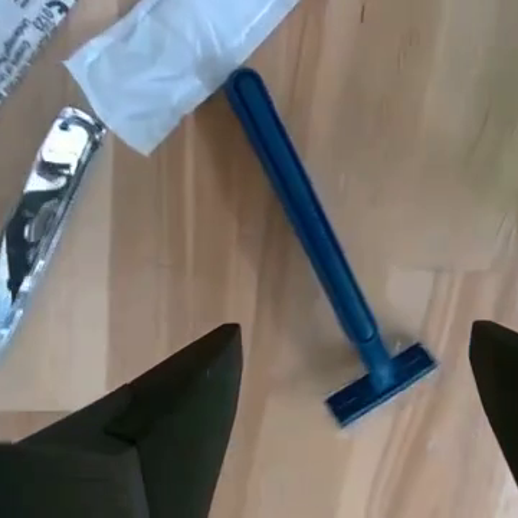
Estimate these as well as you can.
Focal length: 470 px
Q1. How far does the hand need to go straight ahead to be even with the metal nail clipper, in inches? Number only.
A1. 0.8

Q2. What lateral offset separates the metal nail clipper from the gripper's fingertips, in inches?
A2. left 3.6

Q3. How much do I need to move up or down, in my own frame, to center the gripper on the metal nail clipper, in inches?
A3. up 0.4

